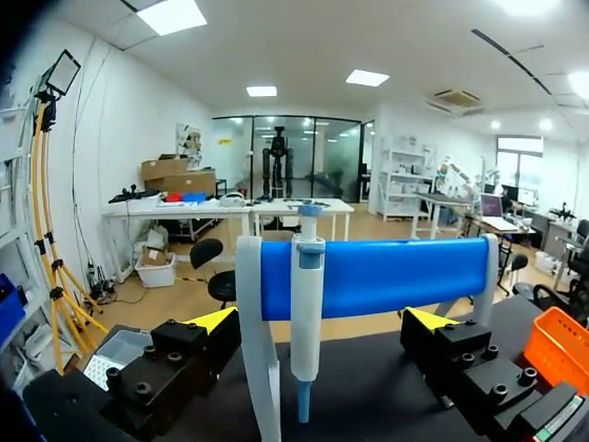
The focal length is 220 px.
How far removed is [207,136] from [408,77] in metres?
4.660

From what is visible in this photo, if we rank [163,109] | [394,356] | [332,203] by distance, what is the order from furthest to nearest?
[163,109]
[332,203]
[394,356]

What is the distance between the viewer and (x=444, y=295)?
0.626ft

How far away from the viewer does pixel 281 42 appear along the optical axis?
7.037 ft

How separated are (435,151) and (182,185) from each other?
4.899m

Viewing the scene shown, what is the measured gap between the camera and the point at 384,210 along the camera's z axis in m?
4.320

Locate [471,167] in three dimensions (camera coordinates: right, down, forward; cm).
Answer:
(434.0, -141.4, 417.5)

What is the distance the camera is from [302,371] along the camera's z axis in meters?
0.154

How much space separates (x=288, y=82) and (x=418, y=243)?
4.387m

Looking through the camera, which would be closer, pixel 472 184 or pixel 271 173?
pixel 472 184

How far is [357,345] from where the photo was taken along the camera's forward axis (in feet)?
1.247

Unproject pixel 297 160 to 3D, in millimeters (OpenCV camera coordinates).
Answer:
(64, -1565, 5704)

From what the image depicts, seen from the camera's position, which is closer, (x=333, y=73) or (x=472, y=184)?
(x=472, y=184)

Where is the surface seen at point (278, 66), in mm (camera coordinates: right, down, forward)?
(-321, -2431, 2934)

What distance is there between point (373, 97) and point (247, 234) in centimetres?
408.7

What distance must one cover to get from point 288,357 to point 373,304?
10.11 inches

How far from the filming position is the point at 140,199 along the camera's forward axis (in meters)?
1.611

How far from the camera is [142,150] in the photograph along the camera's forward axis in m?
2.538

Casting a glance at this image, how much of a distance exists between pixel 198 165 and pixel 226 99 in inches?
66.66

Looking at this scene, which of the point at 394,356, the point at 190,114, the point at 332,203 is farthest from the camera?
the point at 190,114

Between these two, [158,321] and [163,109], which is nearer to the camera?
[158,321]

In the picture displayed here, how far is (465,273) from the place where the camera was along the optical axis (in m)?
0.192

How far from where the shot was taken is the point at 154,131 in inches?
108.78
